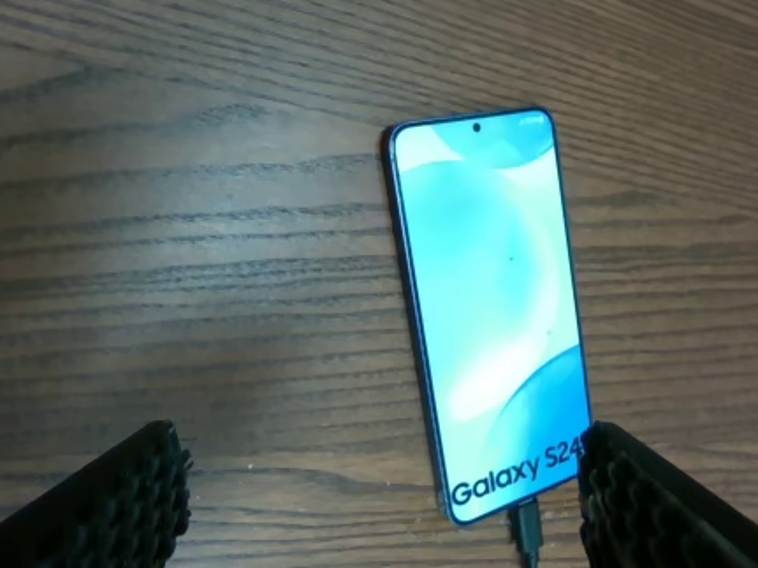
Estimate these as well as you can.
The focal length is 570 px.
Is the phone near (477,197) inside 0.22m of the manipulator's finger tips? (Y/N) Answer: Y
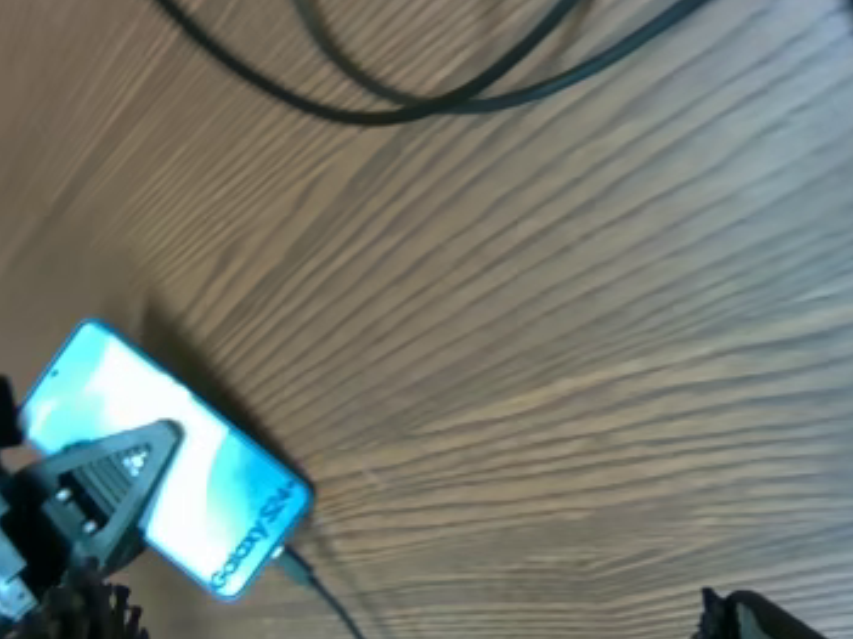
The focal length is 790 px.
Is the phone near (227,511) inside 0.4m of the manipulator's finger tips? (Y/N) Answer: Y
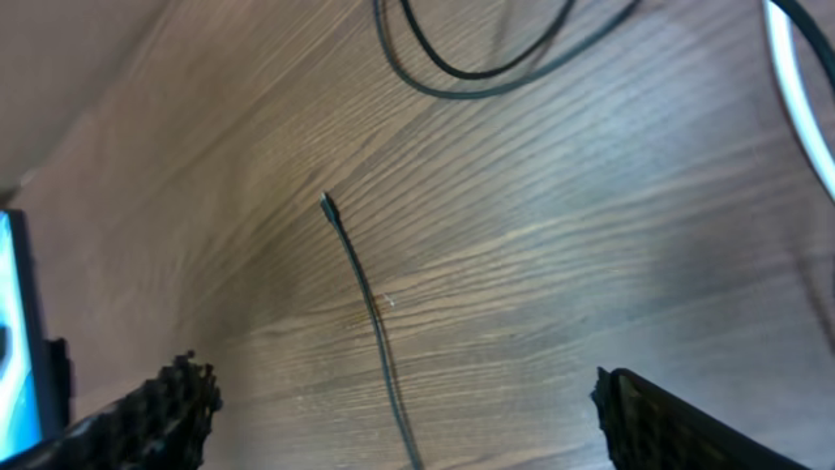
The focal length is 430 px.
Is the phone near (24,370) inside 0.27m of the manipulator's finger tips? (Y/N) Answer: Y
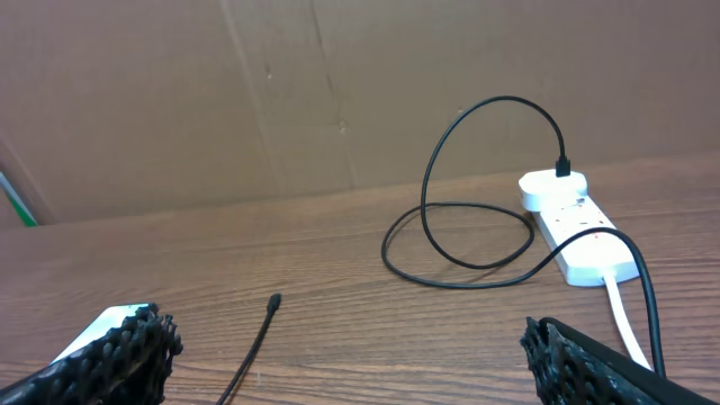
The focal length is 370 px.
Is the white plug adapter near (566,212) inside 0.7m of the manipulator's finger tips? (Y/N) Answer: Y
